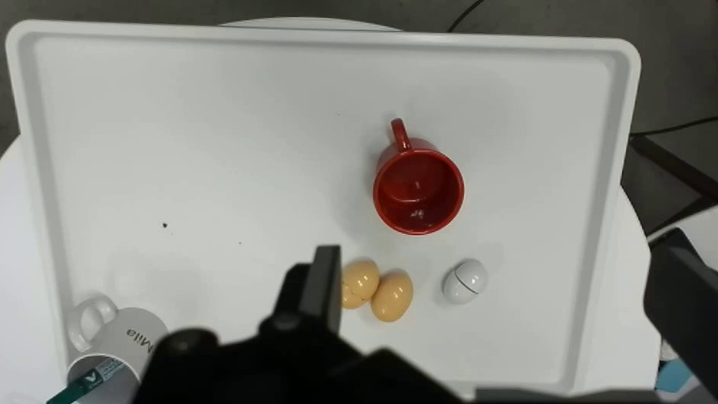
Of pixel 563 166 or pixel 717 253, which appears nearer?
pixel 563 166

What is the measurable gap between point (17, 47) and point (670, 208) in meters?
1.50

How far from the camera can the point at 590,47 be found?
22.58 inches

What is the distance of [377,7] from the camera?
1.41 metres

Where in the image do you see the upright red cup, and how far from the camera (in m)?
[418,190], 0.633 m

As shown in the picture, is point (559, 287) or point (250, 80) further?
point (559, 287)

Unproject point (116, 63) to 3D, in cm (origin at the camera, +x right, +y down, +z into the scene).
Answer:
(-25.8, -14.8, 61.5)

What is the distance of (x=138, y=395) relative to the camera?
0.321 feet

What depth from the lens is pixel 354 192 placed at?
64.7cm

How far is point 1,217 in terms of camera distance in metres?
0.69

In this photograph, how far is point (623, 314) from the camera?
27.16 inches

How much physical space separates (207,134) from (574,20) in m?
1.08

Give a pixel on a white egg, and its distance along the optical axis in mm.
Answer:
(466, 282), 641 mm

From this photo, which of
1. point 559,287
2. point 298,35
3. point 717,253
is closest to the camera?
point 298,35

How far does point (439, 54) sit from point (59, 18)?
4.100 ft

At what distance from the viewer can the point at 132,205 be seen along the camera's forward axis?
2.192 ft

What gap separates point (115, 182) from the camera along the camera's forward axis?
660 millimetres

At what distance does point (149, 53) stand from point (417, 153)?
306 millimetres

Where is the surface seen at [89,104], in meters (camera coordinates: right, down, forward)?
(-0.294, -0.106, 0.632)

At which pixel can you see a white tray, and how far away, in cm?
[201,119], 62.9 cm
